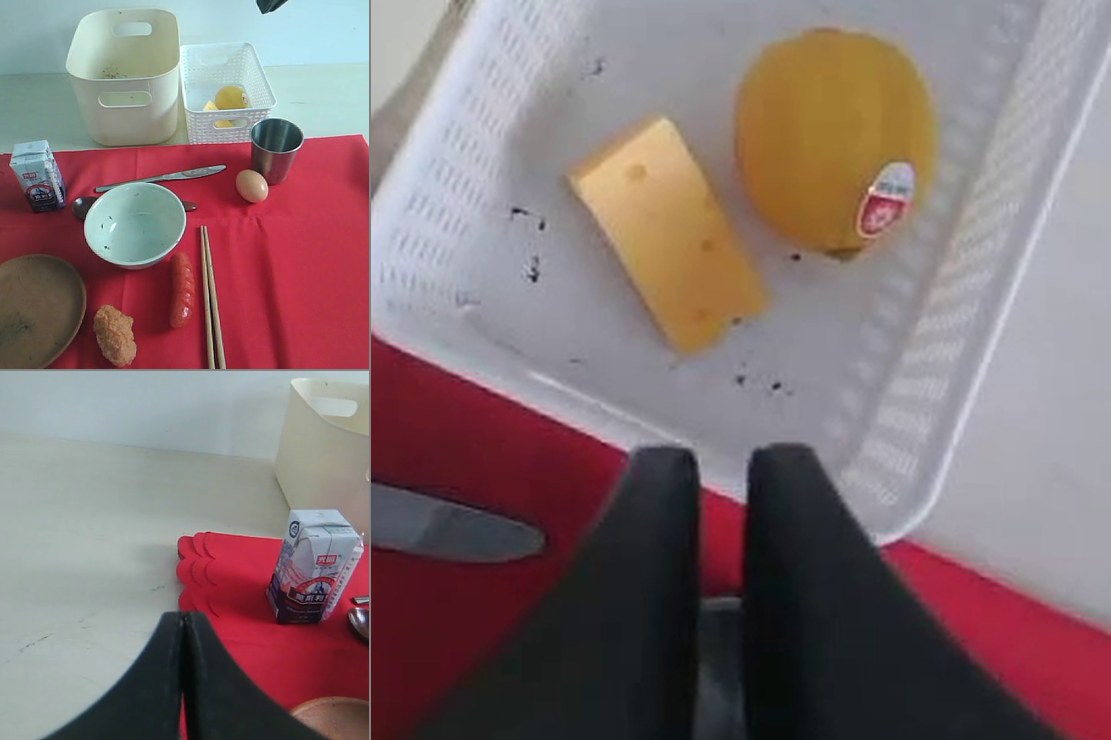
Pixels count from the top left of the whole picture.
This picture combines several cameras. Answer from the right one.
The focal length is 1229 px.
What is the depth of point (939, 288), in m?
0.37
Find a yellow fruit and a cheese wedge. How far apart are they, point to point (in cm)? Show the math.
Yellow fruit: at (834, 139), depth: about 32.8 cm
Cheese wedge: at (664, 236), depth: about 35.0 cm
Difference in the image plane: about 5.3 cm
Depth difference = 35.0 - 32.8 = 2.2 cm
Straight-line distance = sqrt(difference in the image plane^2 + depth difference^2) = sqrt(5.3^2 + 2.2^2) = 5.7 cm
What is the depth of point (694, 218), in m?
0.35
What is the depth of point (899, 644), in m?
0.08
